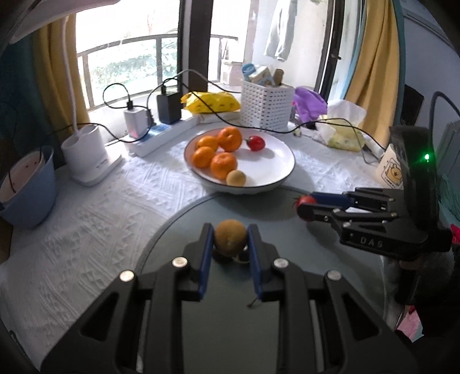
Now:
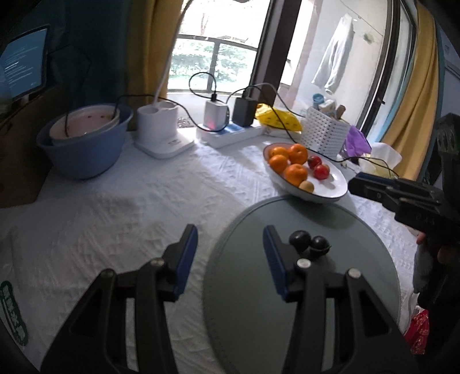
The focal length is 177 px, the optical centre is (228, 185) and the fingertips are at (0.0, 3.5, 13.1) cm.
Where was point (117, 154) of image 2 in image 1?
[54, 194]
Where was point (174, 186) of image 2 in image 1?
[101, 213]
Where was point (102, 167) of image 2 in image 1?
[45, 211]
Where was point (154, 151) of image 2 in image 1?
[83, 180]
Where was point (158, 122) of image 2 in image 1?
[81, 150]
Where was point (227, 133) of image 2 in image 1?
[151, 137]
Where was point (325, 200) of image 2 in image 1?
[262, 189]
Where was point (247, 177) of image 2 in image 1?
[171, 182]
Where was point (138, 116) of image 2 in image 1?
[63, 151]
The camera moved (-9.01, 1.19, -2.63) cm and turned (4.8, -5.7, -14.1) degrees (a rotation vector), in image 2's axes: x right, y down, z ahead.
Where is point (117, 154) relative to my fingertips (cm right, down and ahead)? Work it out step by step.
Same point in image 1: (54, 194)
Lens distortion: too large to triangulate
Estimated depth ~ 23.4 cm
Right of the camera ~ -17.5 cm
Down from the camera ~ -4.8 cm
Offset = (right, down, depth) - fingertips = (-17.5, -4.8, 23.4) - (0.0, 3.5, 13.1) = (-17.5, -8.3, 10.3) cm
Between the fingers? no
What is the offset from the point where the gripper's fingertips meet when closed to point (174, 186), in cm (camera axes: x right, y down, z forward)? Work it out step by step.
Same point in image 1: (101, 213)
Lens distortion: too large to triangulate
Estimated depth ~ 24.2 cm
Right of the camera ~ -7.7 cm
Down from the camera ~ 0.1 cm
Offset = (right, down, depth) - fingertips = (-7.7, 0.1, 24.2) - (0.0, 3.5, 13.1) = (-7.7, -3.4, 11.1) cm
Between the fingers? no
